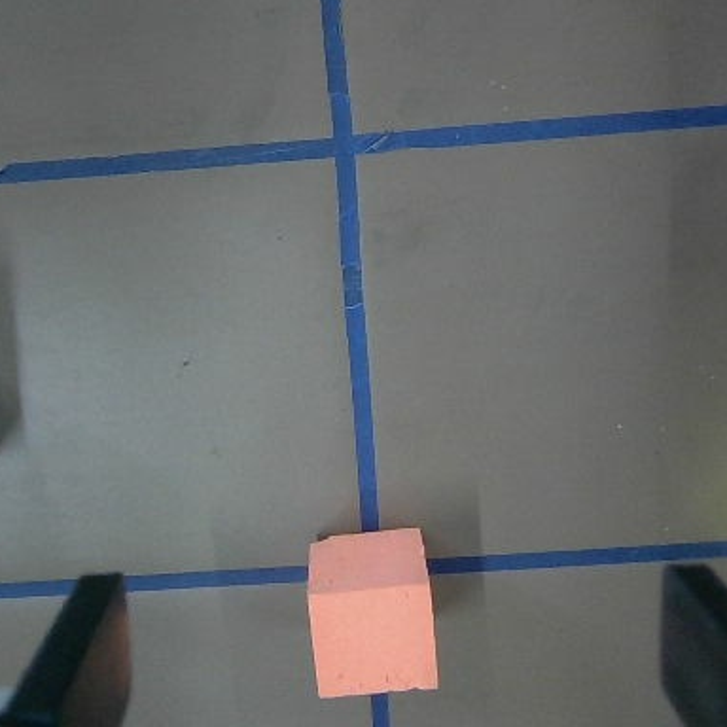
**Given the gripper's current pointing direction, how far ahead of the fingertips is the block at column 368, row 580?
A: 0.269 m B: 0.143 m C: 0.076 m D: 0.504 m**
A

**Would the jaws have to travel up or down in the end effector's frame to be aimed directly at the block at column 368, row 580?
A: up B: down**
B

